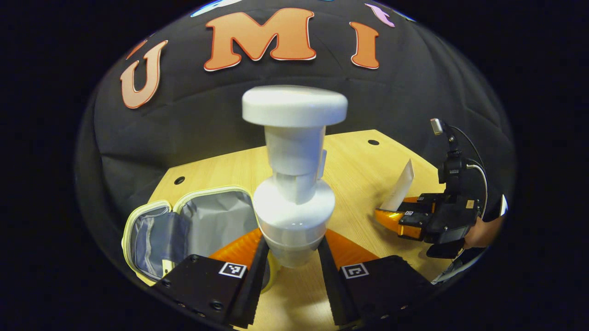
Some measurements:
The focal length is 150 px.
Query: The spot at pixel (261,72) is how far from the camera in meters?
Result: The spot at pixel (261,72) lies at roughly 0.362 metres from the camera.
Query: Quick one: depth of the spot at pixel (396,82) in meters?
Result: Relative to the camera, the spot at pixel (396,82) sits at a depth of 0.480 metres.
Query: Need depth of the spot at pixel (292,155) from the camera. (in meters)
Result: In camera coordinates, the spot at pixel (292,155) has a depth of 0.058 metres.
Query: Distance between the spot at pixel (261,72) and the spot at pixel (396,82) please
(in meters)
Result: From the spot at pixel (261,72) to the spot at pixel (396,82) it is 0.657 metres.
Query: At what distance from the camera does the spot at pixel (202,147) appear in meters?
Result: The z-distance from the camera to the spot at pixel (202,147) is 0.493 metres.
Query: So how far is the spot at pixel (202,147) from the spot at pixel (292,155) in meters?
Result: The 3D distance between the spot at pixel (202,147) and the spot at pixel (292,155) comes to 0.574 metres.
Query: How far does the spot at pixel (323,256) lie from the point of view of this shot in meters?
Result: In camera coordinates, the spot at pixel (323,256) has a depth of 0.086 metres.
